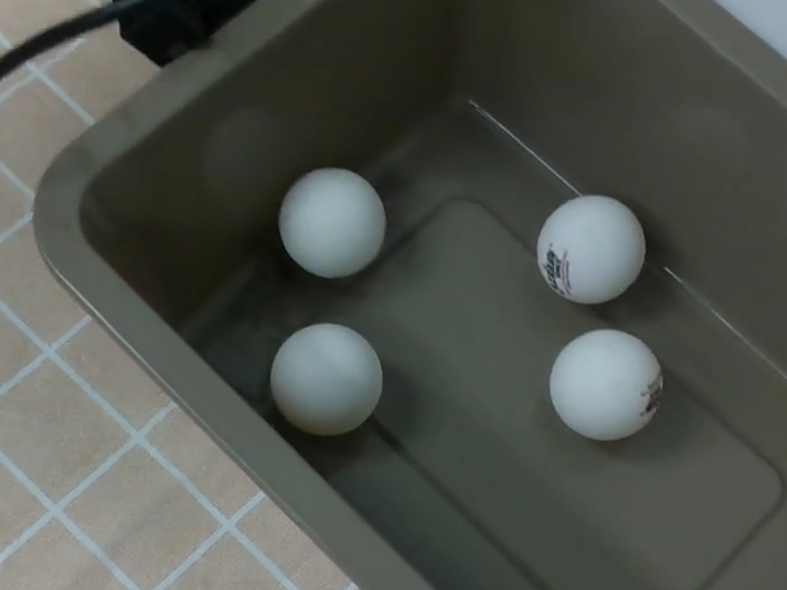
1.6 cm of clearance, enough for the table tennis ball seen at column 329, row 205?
No.
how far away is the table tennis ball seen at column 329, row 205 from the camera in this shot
42.8 cm.
